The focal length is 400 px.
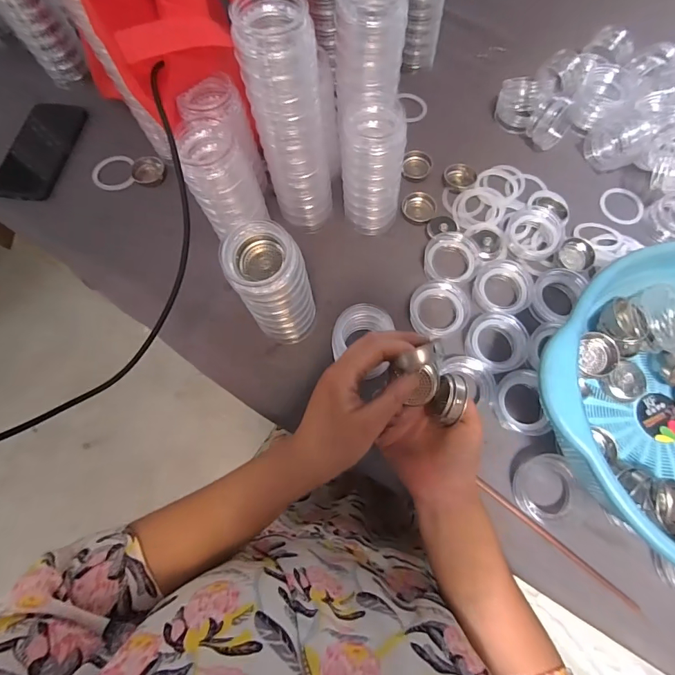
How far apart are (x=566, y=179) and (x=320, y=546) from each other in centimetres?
58.6

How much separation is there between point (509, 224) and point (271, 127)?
31.2cm

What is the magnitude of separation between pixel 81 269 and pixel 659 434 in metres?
0.718

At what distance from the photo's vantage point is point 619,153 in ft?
1.678

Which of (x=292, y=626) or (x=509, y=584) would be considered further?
(x=509, y=584)

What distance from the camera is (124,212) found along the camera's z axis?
1.886ft

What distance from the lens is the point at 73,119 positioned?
60.8 cm

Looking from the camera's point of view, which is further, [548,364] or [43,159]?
[43,159]

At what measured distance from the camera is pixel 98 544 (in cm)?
30.4

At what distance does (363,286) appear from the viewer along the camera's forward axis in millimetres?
502

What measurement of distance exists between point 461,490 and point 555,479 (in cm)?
17.3

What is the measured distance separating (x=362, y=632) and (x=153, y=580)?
0.142m

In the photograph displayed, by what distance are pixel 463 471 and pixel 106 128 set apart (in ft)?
2.228

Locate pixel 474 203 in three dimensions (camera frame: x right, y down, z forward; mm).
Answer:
(190, -185, 533)

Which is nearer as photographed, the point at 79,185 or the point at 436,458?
the point at 436,458

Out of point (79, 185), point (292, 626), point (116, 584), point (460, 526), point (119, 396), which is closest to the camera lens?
point (292, 626)

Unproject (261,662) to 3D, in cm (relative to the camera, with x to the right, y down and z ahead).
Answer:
(-3.8, 16.8, 22.2)

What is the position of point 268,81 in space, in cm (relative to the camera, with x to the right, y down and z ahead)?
(-5.9, -22.3, 34.4)

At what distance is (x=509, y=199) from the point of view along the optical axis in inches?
20.70

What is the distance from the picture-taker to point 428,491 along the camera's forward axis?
12.90 inches

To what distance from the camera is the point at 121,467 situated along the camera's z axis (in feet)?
3.781

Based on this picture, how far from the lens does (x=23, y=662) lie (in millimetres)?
230

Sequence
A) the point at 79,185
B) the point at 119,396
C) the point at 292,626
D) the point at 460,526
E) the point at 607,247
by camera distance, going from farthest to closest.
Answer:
1. the point at 119,396
2. the point at 79,185
3. the point at 607,247
4. the point at 460,526
5. the point at 292,626
